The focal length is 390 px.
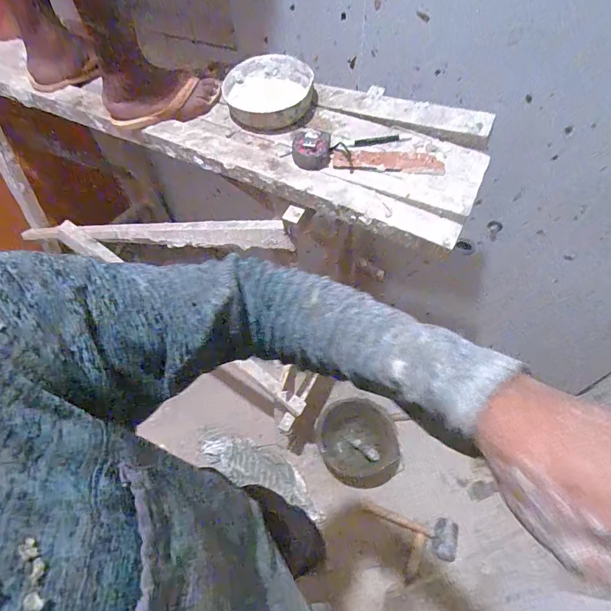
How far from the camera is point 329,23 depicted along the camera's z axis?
0.802m

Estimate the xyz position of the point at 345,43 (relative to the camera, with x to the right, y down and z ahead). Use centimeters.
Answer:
(8.6, -56.8, 84.1)

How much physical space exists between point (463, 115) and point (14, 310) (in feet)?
2.483

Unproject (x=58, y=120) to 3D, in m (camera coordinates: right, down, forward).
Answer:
(-0.545, -0.410, 0.858)

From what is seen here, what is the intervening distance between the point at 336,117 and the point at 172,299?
639 millimetres

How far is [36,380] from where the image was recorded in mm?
178

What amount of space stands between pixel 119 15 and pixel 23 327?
679 millimetres

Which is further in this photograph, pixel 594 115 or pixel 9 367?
pixel 594 115

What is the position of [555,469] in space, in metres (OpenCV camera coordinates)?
(0.111, 0.073, 0.173)

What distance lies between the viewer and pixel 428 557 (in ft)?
3.944

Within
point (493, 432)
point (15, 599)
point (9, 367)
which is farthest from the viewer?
point (493, 432)

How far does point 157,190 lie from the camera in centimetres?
90.6

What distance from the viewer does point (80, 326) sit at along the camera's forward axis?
206 mm

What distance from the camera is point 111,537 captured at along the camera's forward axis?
0.178 metres

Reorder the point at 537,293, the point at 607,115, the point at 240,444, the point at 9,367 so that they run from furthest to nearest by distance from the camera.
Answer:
the point at 240,444
the point at 537,293
the point at 607,115
the point at 9,367

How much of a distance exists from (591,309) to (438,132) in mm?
732

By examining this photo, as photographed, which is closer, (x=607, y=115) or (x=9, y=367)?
(x=9, y=367)

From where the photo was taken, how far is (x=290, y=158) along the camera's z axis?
711 millimetres

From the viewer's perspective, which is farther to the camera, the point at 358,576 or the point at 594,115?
the point at 358,576

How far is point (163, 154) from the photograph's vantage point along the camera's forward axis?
30.79 inches

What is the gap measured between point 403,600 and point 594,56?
1.436 meters

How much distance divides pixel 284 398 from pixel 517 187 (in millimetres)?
835

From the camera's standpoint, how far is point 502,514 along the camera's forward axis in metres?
1.190
